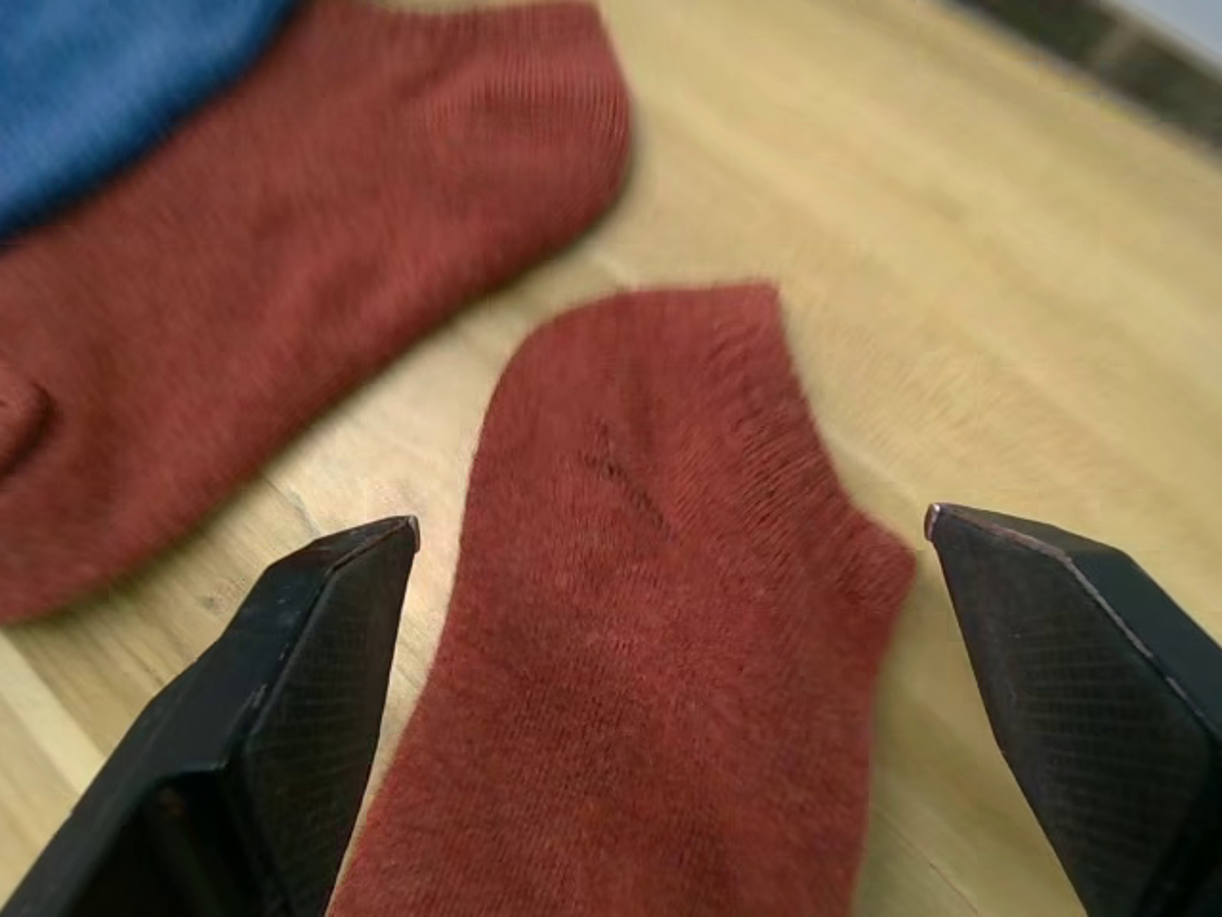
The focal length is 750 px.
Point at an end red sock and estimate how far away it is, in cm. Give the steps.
Position in the image: (629, 629)
Edges: (455, 582), (881, 662)
Apparent size = √((881 − 455)² + (662 − 582)²) = 433 px
Physical size ≈ 7.4 cm
Distance = focal length × physical size / apparent size = 750 × 7.4 / 433 = 12.8 cm
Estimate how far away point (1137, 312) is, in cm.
16.4
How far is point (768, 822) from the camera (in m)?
0.112
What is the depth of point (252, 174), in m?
0.175
